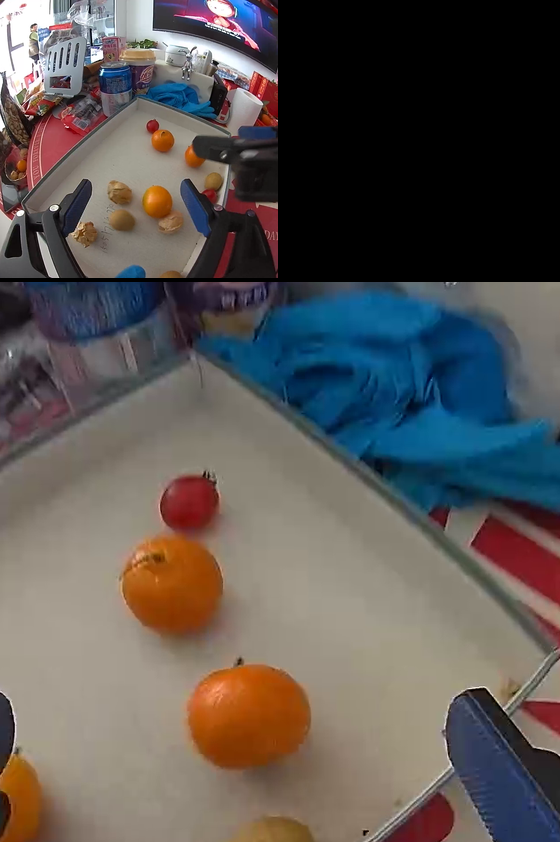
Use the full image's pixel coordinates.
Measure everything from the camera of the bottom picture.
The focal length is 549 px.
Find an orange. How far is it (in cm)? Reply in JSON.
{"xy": [248, 716], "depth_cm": 14.7}
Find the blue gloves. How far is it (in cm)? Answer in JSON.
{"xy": [401, 392], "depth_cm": 22.3}
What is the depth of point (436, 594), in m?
0.192
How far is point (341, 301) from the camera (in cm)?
23.1
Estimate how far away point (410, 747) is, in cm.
16.8
